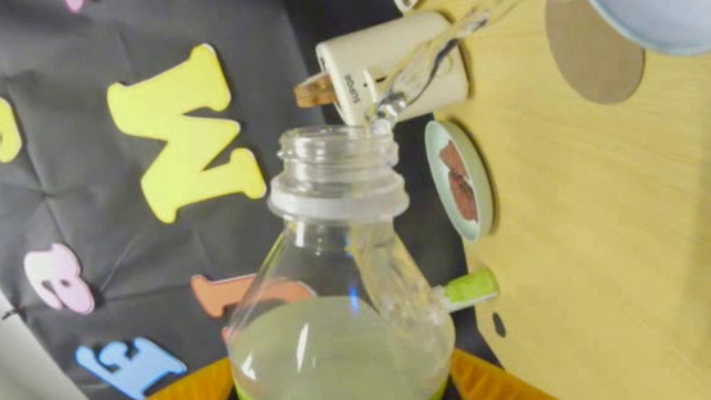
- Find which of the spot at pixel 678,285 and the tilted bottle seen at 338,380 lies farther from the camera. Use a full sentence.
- Seen from the camera, of the spot at pixel 678,285 and the tilted bottle seen at 338,380 the further one is the spot at pixel 678,285.
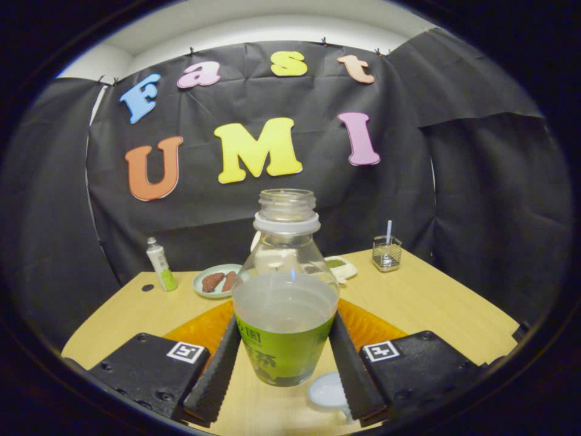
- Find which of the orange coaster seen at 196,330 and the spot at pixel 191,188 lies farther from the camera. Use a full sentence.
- Seen from the camera, of the orange coaster seen at 196,330 and the spot at pixel 191,188 the further one is the spot at pixel 191,188.
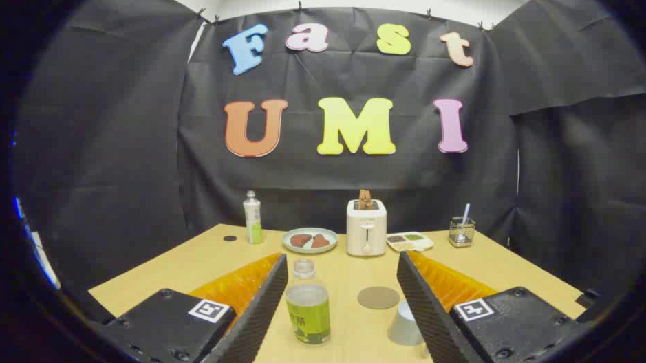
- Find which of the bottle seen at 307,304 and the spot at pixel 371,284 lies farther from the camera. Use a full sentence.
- Seen from the camera, of the bottle seen at 307,304 and the spot at pixel 371,284 the further one is the spot at pixel 371,284.
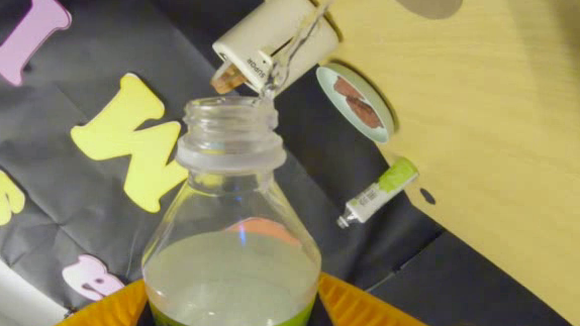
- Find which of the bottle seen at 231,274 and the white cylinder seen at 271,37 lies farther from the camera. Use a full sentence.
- Seen from the camera, of the bottle seen at 231,274 and the white cylinder seen at 271,37 the further one is the white cylinder.
